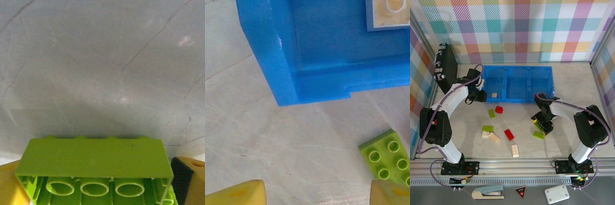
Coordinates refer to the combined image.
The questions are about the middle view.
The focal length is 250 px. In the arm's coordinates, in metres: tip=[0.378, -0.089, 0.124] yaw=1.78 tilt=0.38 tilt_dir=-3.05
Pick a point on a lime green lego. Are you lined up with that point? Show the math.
Lime green lego: at (392, 156)
Where the gripper would land: (310, 134)
Offset right in the image ≈ 0.063 m
Offset up in the image ≈ -0.017 m
Image right, in the arm's axes = (cos(yaw), sin(yaw)) = (cos(1.78), sin(1.78)) = (-0.208, 0.978)
Image up, in the arm's axes = (-sin(yaw), cos(yaw)) = (-0.978, -0.208)
Move = offset right × image right + offset up × image up = 0.063 × (-0.208, 0.978) + (-0.017) × (-0.978, -0.208) = (0.004, 0.065) m
New position = tip + move = (0.378, -0.089) + (0.004, 0.065) = (0.382, -0.024) m
Length of the move = √(0.004² + 0.065²) = 0.065 m
Lined up (within 0.02 m)? 0.065 ≥ 0.02, so no
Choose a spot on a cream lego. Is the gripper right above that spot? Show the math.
Cream lego: at (393, 3)
Where the gripper would land: (310, 134)
Offset right in the image ≈ 0.055 m
Offset up in the image ≈ 0.092 m
Image right, in the arm's axes = (cos(yaw), sin(yaw)) = (cos(1.78), sin(1.78)) = (-0.208, 0.978)
Image up, in the arm's axes = (-sin(yaw), cos(yaw)) = (-0.978, -0.208)
Move = offset right × image right + offset up × image up = 0.055 × (-0.208, 0.978) + 0.092 × (-0.978, -0.208) = (-0.101, 0.035) m
New position = tip + move = (0.378, -0.089) + (-0.101, 0.035) = (0.277, -0.054) m
Length of the move = √((-0.101)² + 0.035²) = 0.107 m
Lined up (within 0.02 m)? 0.107 ≥ 0.02, so no
